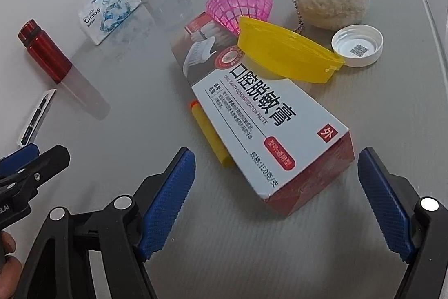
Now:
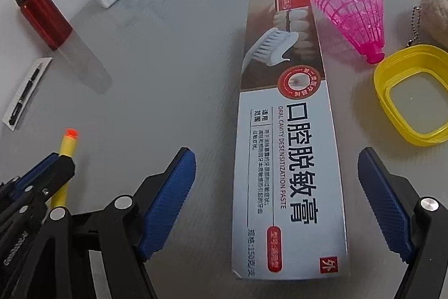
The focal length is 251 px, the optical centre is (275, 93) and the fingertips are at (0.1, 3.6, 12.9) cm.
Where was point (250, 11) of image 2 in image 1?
[172, 45]
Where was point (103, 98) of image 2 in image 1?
[103, 123]
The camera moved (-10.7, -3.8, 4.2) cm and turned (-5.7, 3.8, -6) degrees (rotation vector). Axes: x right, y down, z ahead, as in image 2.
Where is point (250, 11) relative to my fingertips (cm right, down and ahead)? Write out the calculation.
Match in image 1: (172, 45)
Lens distortion: too large to triangulate
Depth ≈ 19.9 cm
Right of the camera ≈ -2.1 cm
Down from the camera ≈ -6.7 cm
From the fingertips = (right, down, depth) - fingertips = (-2.1, -6.7, 19.9) - (0.1, 3.6, 12.9) = (-2.2, -10.3, 7.0) cm
Would the fingertips close on that exact spot? no
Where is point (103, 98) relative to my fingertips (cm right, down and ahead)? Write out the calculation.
Match in image 1: (103, 123)
Lens distortion: too large to triangulate
Depth ≈ 24.2 cm
Right of the camera ≈ -19.9 cm
Down from the camera ≈ 0.6 cm
From the fingertips = (right, down, depth) - fingertips = (-19.9, 0.6, 24.2) - (0.1, 3.6, 12.9) = (-20.0, -3.0, 11.3) cm
Would the fingertips close on that exact spot? no
